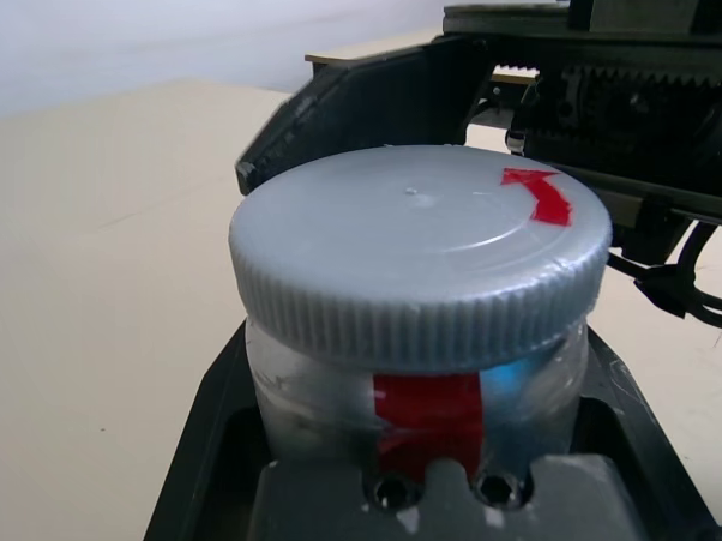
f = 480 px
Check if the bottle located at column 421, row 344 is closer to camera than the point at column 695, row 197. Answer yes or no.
Yes.
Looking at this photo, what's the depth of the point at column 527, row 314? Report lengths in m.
Around 0.060 meters.
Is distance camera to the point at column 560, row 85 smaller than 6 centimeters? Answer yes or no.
No.
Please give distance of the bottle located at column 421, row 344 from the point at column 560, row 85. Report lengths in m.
Around 0.099 meters.
